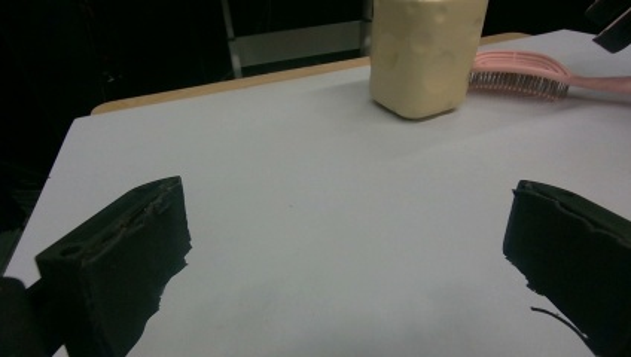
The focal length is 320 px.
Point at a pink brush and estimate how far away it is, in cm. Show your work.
Position in the image: (520, 72)
Edges: (548, 98), (553, 60)
Size in pixels = √((553 - 548)² + (98 - 60)²) = 38 px
Actual size ≈ 4.2 cm
Depth = focal length · actual size / size in pixels = 320 · 4.2 / 38 = 35.4 cm
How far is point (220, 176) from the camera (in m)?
0.265
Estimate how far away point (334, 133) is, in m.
0.315
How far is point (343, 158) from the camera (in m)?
0.280
